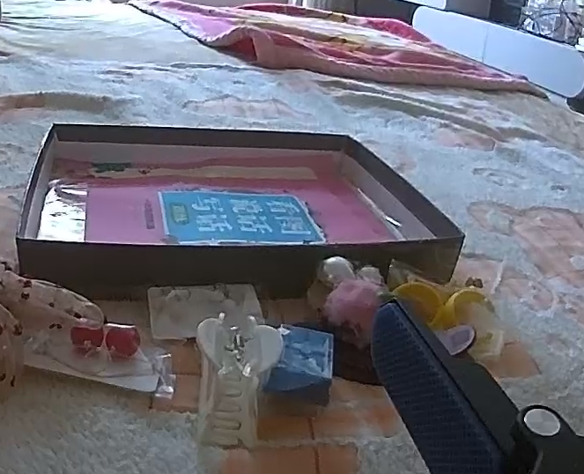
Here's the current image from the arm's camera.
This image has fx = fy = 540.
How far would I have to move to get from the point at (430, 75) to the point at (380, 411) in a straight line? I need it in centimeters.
About 94.9 centimeters apart.
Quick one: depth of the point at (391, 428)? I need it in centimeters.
The camera is 25.6 centimeters from the point at (391, 428).
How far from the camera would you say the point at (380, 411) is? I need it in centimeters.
About 26.6 centimeters from the camera.
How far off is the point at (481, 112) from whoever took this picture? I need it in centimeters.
The depth is 92.5 centimeters.
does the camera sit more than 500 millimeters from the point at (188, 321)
no
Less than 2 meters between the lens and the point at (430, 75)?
yes
